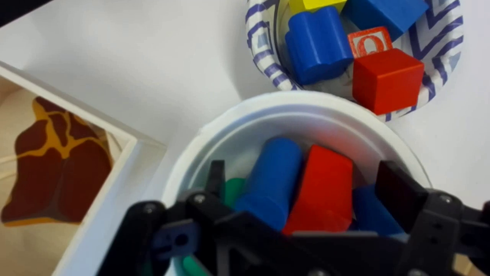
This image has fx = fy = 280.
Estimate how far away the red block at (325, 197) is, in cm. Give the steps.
Real size ≈ 3.0 cm
Opposite edges: (297, 188), (351, 206)
Apparent size = sqrt((351 - 297)^2 + (206 - 188)^2) = 57 px
Depth = focal length * real size / apparent size = 280 * 3.0 / 57 = 14.7 cm
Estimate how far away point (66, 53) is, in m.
0.223
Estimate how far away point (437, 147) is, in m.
0.220
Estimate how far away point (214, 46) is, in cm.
22.5
